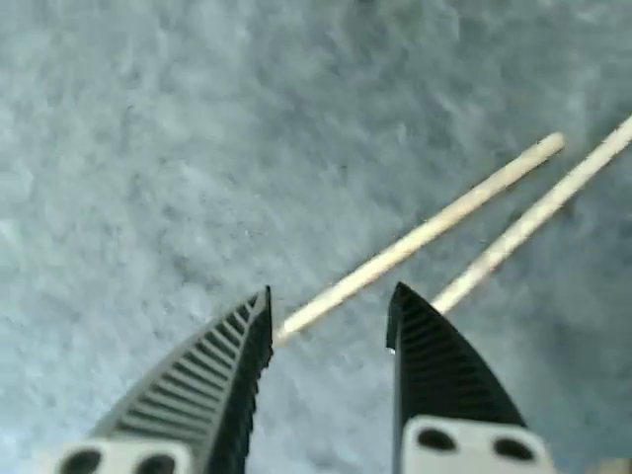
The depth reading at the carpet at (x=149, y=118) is 18 cm.
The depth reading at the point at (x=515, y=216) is 17 cm.
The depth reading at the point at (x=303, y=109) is 17 cm.
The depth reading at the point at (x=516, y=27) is 15 cm.
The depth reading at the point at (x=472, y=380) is 9 cm.
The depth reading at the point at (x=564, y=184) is 16 cm.
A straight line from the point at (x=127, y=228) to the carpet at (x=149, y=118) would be 5 cm long.
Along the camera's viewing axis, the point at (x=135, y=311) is 20 cm out.
